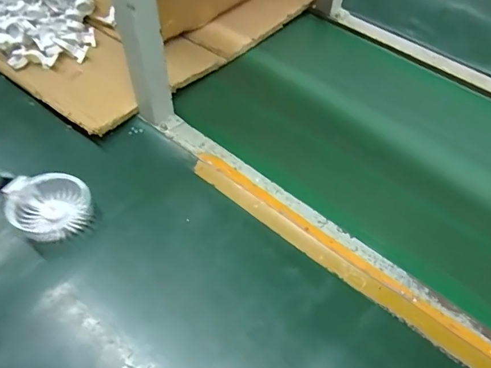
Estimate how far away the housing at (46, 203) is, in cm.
54.5
